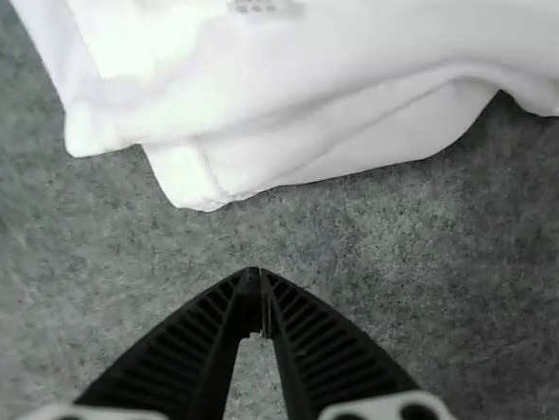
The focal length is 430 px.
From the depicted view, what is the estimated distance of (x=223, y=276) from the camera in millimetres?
166

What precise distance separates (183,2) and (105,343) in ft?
0.437

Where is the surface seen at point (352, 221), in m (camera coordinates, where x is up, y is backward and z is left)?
(-0.004, -0.156, -0.026)

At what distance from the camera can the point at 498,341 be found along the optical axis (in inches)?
6.87

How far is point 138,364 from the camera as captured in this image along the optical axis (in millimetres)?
90

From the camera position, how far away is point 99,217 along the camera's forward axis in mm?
157

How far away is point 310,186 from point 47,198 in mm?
93

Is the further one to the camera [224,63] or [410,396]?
[224,63]

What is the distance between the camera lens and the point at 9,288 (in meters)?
0.169

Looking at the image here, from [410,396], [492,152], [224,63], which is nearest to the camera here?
[410,396]

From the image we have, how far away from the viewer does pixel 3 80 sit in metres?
0.138

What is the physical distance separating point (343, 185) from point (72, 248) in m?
0.102

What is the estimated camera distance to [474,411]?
7.44 inches

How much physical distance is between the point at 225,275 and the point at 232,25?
0.088 meters

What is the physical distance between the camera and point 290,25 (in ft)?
0.397

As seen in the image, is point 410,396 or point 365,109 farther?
point 365,109

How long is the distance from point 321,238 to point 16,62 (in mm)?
115

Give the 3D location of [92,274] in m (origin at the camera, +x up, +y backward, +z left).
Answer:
(-0.024, -0.166, 0.071)

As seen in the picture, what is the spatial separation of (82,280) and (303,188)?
9.2 centimetres

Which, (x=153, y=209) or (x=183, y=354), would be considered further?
(x=153, y=209)

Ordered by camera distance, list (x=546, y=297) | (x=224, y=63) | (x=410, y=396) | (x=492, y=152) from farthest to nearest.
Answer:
(x=546, y=297) > (x=492, y=152) > (x=224, y=63) > (x=410, y=396)

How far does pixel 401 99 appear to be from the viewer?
130 mm

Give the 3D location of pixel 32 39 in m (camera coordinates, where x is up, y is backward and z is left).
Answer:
(0.052, -0.133, 0.076)
